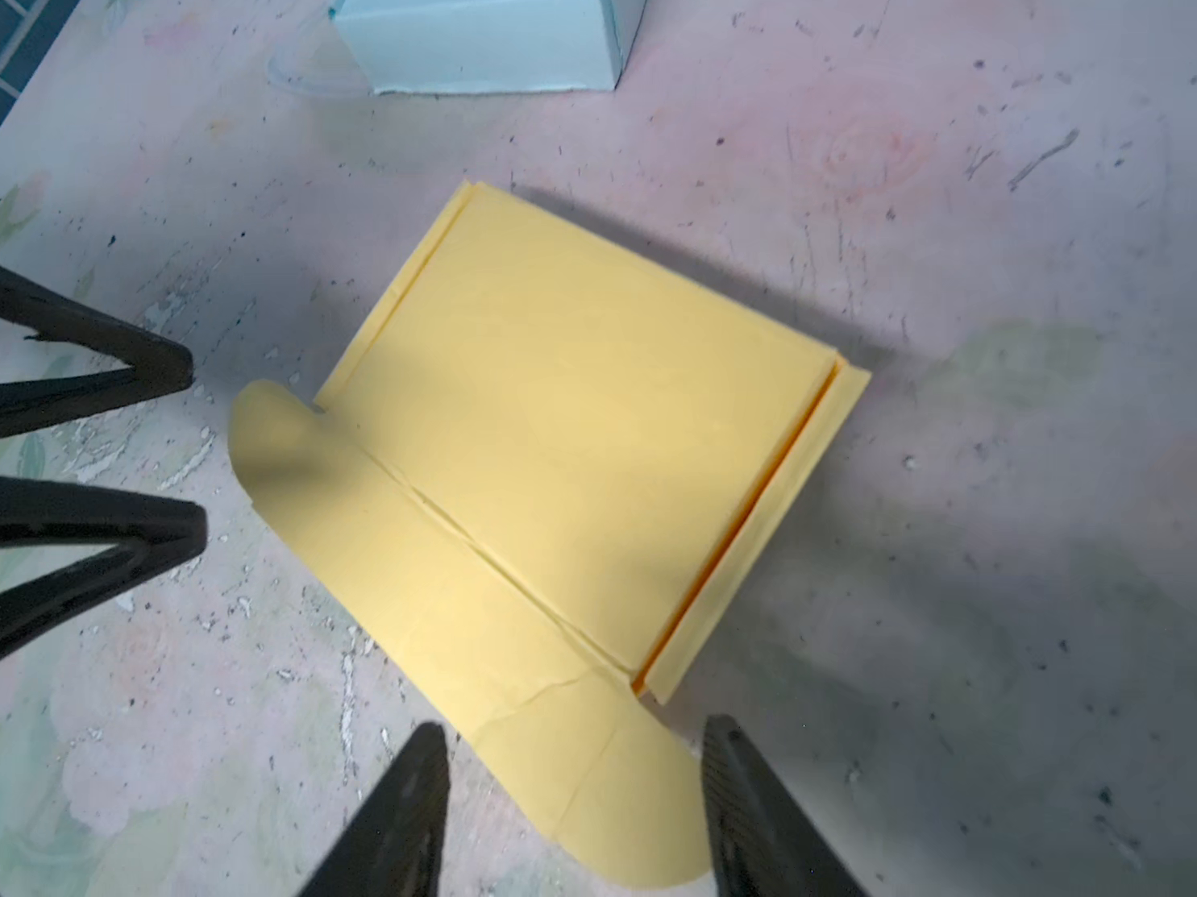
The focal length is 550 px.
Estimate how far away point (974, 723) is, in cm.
15.2
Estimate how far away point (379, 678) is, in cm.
21.2
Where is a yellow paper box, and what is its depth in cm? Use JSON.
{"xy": [540, 479], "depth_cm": 16.6}
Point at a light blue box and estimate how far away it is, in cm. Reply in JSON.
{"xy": [465, 12], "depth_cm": 25.2}
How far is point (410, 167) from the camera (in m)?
0.29
